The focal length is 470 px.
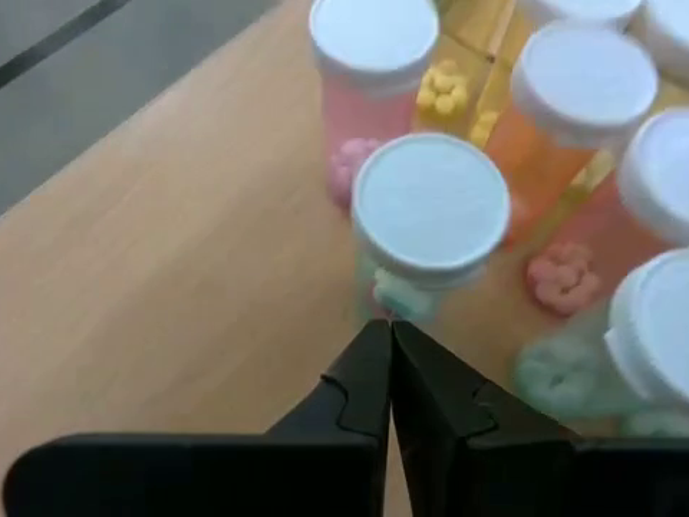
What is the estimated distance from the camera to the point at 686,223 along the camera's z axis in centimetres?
7.6

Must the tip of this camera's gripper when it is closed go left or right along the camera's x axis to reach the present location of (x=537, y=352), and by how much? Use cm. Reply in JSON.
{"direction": "right", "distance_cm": 3.8}

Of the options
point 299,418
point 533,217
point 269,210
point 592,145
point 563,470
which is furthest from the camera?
point 269,210

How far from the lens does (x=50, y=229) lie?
0.143 metres

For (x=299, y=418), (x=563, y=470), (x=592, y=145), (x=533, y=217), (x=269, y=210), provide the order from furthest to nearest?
(x=269, y=210), (x=533, y=217), (x=592, y=145), (x=299, y=418), (x=563, y=470)

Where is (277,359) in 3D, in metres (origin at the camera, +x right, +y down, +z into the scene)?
(-0.018, 0.028, 0.128)

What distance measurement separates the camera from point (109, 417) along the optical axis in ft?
0.401

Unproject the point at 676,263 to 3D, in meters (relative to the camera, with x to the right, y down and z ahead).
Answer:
(0.053, 0.001, 0.072)

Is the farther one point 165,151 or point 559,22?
point 165,151

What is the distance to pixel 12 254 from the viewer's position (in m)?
0.139

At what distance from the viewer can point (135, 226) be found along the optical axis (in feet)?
0.469

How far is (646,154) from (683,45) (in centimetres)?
3.0

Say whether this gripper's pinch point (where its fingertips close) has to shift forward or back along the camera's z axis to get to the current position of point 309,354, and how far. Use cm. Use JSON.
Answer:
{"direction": "forward", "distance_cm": 2.0}

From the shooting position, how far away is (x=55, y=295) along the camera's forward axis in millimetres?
135

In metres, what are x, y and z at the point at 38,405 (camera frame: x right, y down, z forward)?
(-0.081, 0.039, 0.123)

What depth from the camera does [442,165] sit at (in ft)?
0.239

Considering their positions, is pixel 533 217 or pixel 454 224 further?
pixel 533 217

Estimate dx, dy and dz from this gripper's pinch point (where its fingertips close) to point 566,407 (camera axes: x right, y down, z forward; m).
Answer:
(0.041, 0.016, 0.002)

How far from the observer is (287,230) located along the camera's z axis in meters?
0.143

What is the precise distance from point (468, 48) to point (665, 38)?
0.283ft

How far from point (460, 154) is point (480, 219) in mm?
12

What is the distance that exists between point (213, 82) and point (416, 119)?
0.072m

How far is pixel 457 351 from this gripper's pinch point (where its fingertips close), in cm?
2.8

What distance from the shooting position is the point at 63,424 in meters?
0.122

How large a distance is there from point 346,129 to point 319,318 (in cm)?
5.3

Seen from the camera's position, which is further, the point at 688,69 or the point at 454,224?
the point at 688,69

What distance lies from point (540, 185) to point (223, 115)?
0.105 metres
